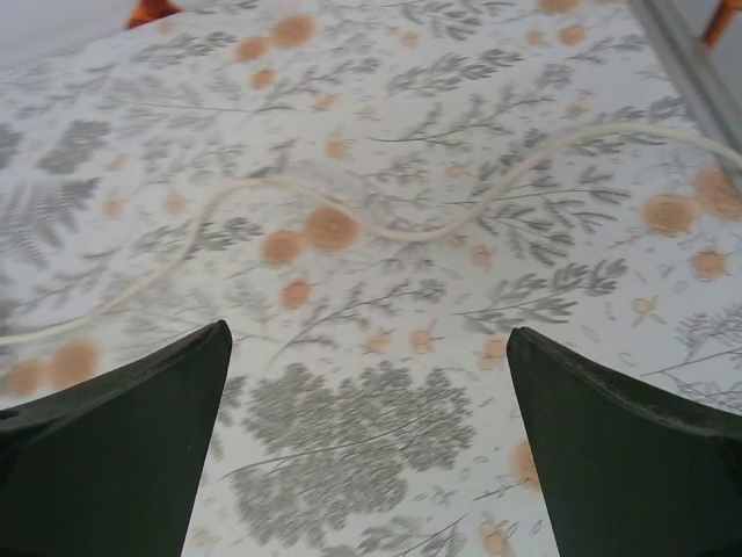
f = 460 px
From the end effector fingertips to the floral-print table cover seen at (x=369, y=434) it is 152 mm.
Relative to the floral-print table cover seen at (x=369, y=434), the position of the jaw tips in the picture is higher.
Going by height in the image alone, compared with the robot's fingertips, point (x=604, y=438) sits lower.
